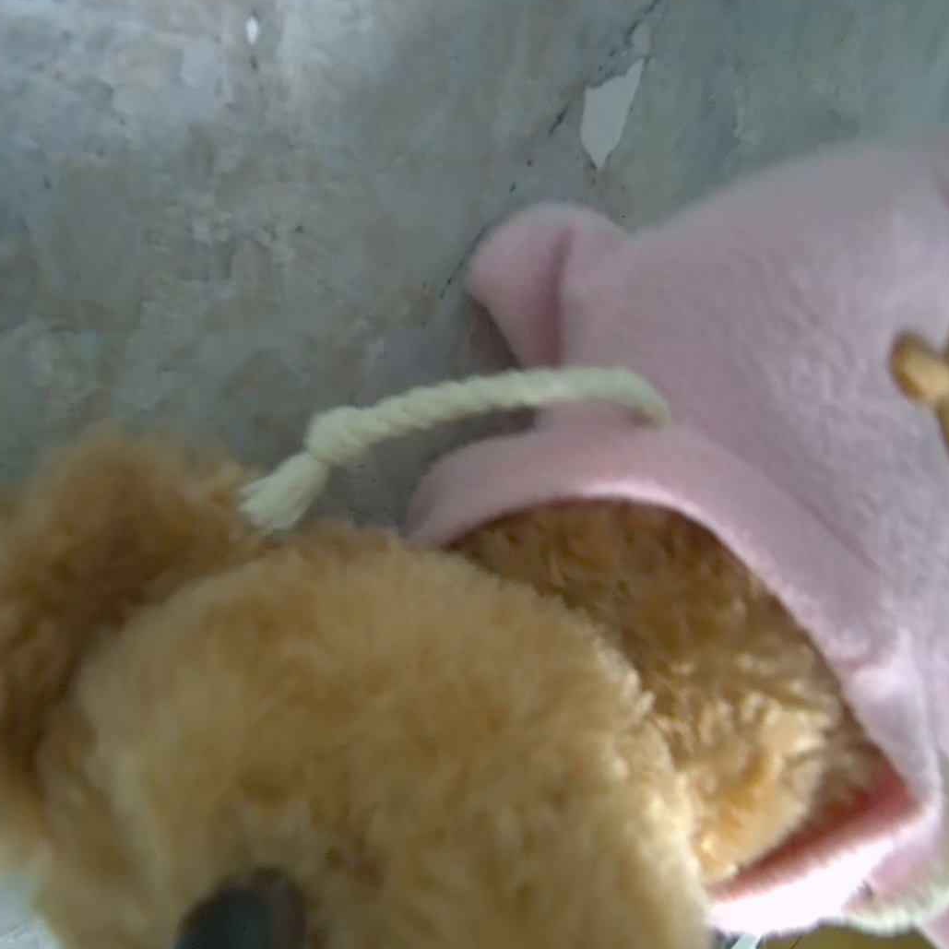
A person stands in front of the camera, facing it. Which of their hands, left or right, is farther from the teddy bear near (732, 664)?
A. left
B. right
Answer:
B. right
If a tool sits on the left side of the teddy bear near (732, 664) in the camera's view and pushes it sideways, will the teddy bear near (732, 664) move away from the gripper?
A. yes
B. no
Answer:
A. yes
